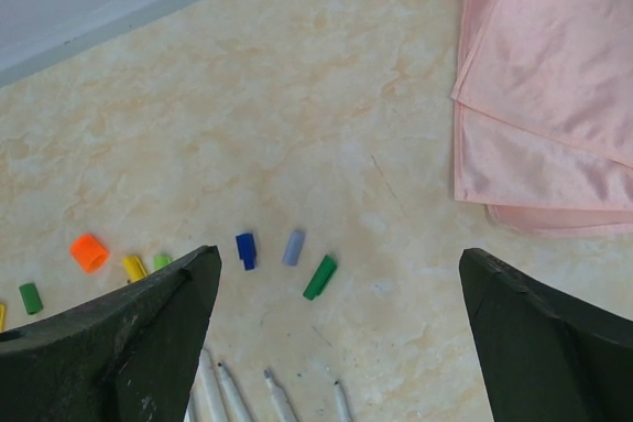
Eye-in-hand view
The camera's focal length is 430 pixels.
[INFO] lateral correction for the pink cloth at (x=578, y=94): 0.201 metres right
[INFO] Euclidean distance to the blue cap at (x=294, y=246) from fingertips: 0.248 metres
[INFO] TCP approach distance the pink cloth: 0.229 metres
